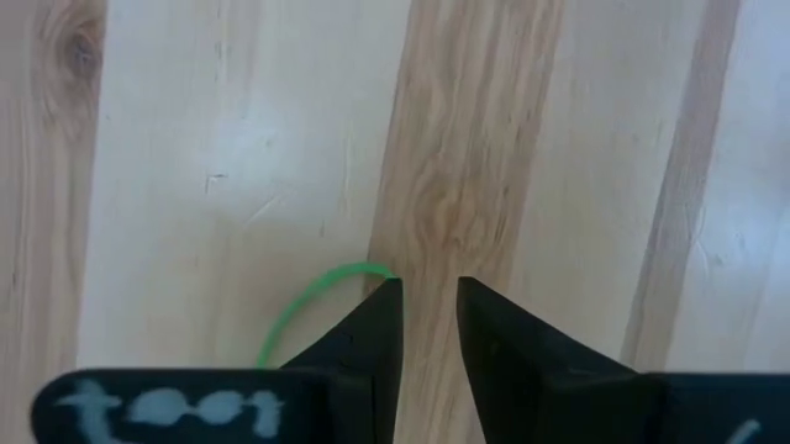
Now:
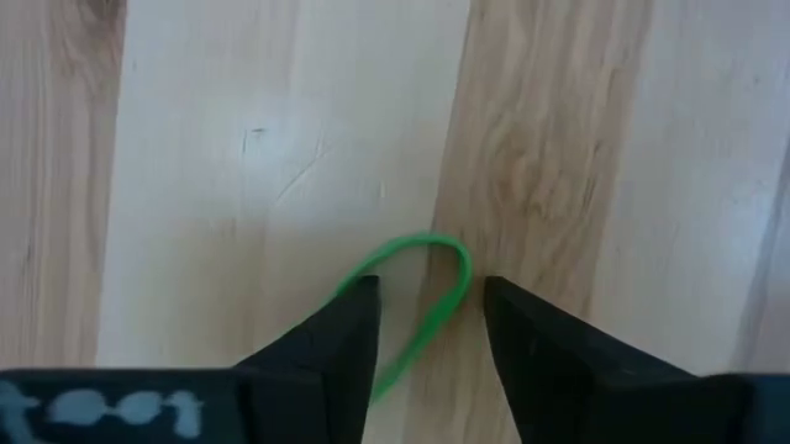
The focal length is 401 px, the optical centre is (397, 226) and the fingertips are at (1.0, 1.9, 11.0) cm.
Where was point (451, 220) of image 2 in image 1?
[384, 252]
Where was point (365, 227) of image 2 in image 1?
[311, 258]
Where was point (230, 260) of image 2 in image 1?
[196, 283]
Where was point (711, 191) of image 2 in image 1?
[600, 226]
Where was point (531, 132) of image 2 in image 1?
[451, 178]
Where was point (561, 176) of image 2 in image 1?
[476, 215]
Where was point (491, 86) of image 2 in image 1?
[417, 141]
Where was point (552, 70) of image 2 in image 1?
[468, 127]
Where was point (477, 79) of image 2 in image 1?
[404, 135]
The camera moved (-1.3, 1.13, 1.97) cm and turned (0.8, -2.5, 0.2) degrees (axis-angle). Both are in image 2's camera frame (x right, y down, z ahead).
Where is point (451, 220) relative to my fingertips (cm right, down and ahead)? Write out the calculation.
Match in image 1: (384, 252)
Lens distortion: small
Corrected for the turn = (384, 252) rotated by (-0.8, 2.5, -0.2) degrees = (402, 258)
Shift in x = 402 - 451 = -49 px
Pixels from centre = 402 - 397 = 5 px
Depth = (focal length × move right - pixels from centre × move ahead) / shift = (401 × (-1.3) - 5 × 1.97) / (-49) = (-521.3 - 9.85) / (-49) = -531.15 / (-49) = 10.8 cm
Right of the camera = (x - centre x) × depth / focal length = (451 - 397) × 10.8 / 401 = 1.5 cm
Down from the camera = (y - centre y) × depth / focal length = (220 - 226) × 10.8 / 401 = -0.2 cm
From the fingertips = (right, down, depth) - fingertips = (1.5, -0.2, 10.8) - (1.0, 1.9, 11.0) = (0.5, -2.1, -0.2) cm
Between the fingers? no
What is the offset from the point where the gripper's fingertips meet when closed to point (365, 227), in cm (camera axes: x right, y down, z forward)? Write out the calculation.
Match in image 1: (311, 258)
Lens distortion: small
Corrected for the turn = (311, 258) rotated by (-0.8, 2.5, -0.2) degrees = (329, 264)
Shift in y = 264 - 227 = 37 px
Pixels from centre = 264 - 226 = 38 px
Depth = (focal length × move down - pixels from centre × move ahead) / shift = (401 × 1.13 - 38 × 1.97) / 37 = (453.13 - 74.86) / 37 = 378.27 / 37 = 10.2 cm
Right of the camera = (x - centre x) × depth / focal length = (365 - 397) × 10.2 / 401 = -0.8 cm
Down from the camera = (y - centre y) × depth / focal length = (227 - 226) × 10.2 / 401 = 0.0 cm
From the fingertips = (right, down, depth) - fingertips = (-0.8, 0.0, 10.2) - (1.0, 1.9, 11.0) = (-1.8, -1.9, -0.8) cm
Between the fingers? no
